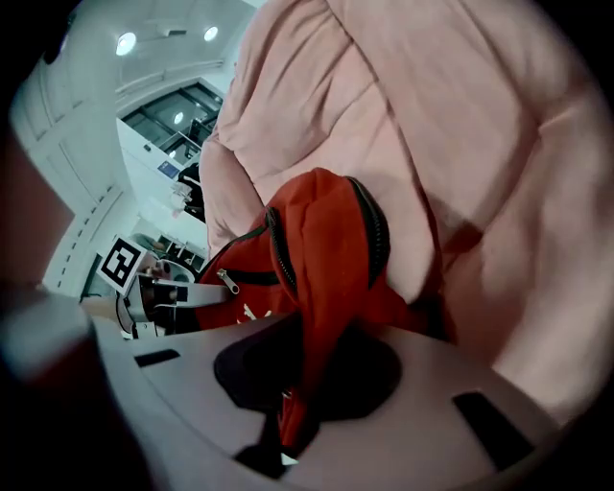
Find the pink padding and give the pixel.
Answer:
[461,173]

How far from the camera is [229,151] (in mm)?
307

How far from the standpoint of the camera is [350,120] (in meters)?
0.146

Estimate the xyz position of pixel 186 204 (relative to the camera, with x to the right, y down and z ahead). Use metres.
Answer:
(-2.270, -0.670, 2.130)

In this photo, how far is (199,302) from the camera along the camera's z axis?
15.5cm

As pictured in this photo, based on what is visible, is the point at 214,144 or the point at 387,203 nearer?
the point at 387,203

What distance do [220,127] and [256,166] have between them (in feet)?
0.456

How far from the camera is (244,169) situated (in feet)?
1.063

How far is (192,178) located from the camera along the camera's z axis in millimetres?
2211

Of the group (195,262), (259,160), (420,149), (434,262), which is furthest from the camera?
(195,262)

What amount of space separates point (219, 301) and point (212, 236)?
0.242 meters

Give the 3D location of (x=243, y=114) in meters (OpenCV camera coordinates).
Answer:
(-0.115, -0.216, 0.186)

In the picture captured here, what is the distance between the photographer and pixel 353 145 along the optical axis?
0.530 ft

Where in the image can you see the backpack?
(308,258)

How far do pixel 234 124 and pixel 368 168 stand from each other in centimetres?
26.1

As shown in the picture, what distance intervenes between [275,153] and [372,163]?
17.2cm

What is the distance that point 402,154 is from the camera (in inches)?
4.99

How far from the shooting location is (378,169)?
0.153 metres

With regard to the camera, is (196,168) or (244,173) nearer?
(244,173)
